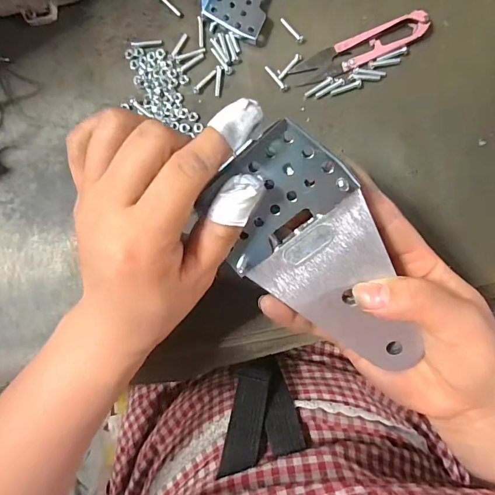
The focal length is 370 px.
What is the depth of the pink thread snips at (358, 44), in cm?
27.0
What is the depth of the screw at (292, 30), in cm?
27.4
